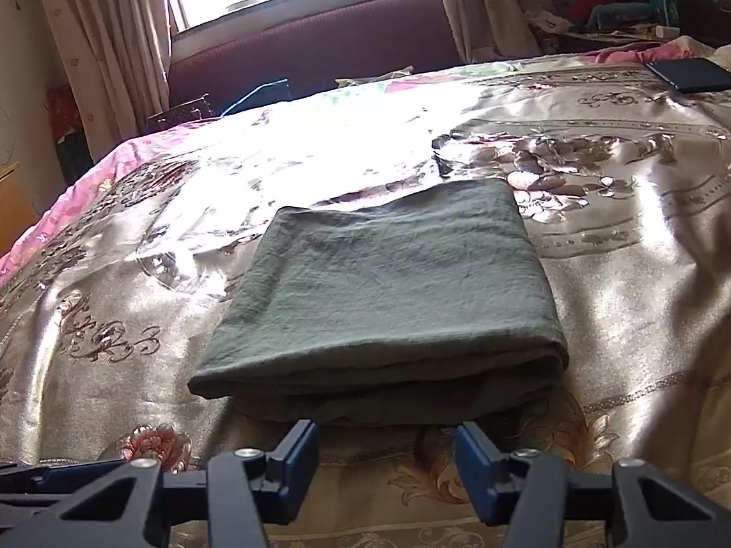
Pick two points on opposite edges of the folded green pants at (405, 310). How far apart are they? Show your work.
True span ≈ 18.8 cm
Opposite edges: (207, 342), (550, 287)
Span in pixels = √((550 - 207)² + (342 - 287)²) = 347 px
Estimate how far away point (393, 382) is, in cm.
21.9
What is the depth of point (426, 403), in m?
0.226
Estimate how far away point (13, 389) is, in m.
0.321
